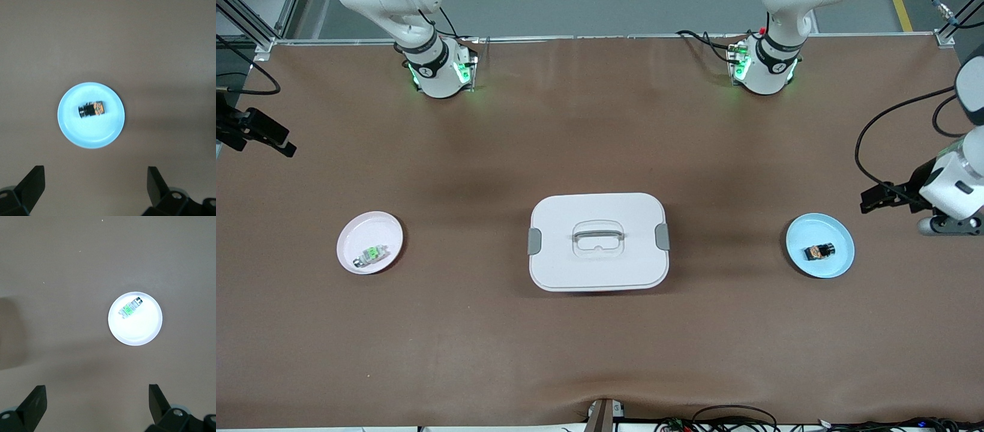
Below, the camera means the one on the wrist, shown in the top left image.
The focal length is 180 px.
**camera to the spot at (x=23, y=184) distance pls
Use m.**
0.117 metres

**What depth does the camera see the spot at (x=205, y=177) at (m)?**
0.519 metres

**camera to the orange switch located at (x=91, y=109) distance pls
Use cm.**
46.5 centimetres

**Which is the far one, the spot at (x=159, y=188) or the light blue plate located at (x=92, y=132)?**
the light blue plate located at (x=92, y=132)

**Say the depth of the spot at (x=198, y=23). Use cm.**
44.7 centimetres

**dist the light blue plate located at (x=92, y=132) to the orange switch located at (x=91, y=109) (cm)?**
7.8 centimetres

